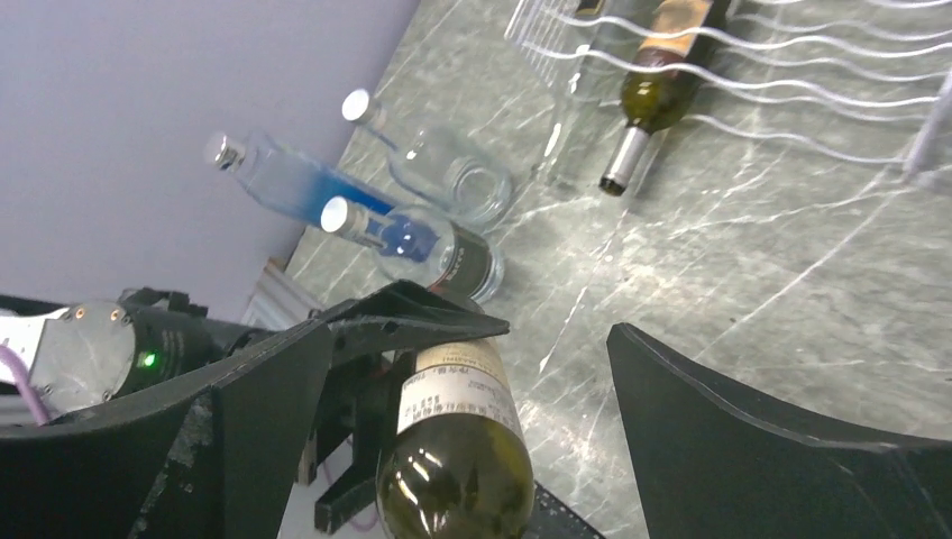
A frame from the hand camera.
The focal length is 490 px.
If you edit the photo so the silver lid located at [226, 151] and the wine bottle located at [454, 474] trade places, would the silver lid located at [226, 151] then be on the left or right of the wine bottle located at [454, 474]?
Right.
Placing a thin print of this photo face up on a lightbox and looking down, which side would the silver lid located at [226, 151] appear on: left or right?
Left.
Towing the wine bottle located at [454, 474] and the silver lid located at [226, 151] away from the lens together, is the silver lid located at [226, 151] the trailing one?
No.
If the camera were focused on the wine bottle located at [454, 474], would switching to the silver lid located at [226, 151] mean focusing nearer?
No.
